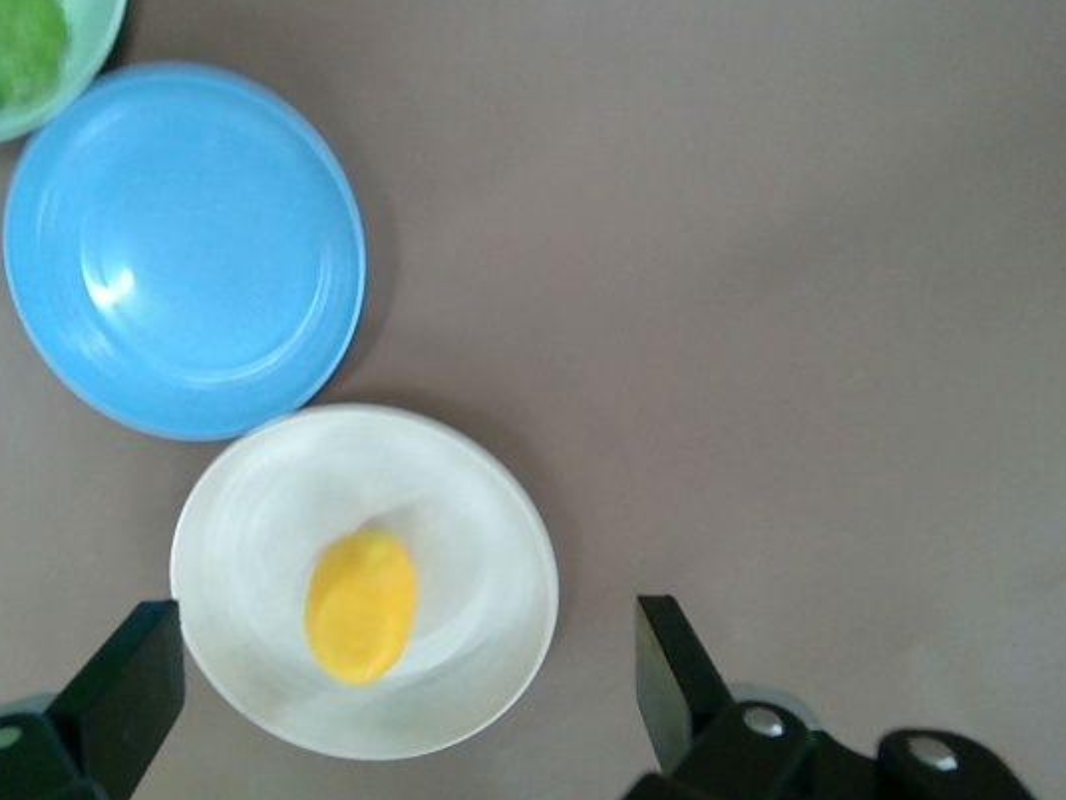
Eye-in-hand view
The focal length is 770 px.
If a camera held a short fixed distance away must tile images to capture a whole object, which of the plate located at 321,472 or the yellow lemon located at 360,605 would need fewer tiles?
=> The yellow lemon
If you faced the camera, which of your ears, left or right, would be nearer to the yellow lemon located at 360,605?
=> Right
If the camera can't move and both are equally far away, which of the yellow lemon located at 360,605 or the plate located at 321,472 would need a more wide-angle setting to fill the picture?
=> The plate
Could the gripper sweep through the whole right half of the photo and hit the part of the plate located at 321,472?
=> No
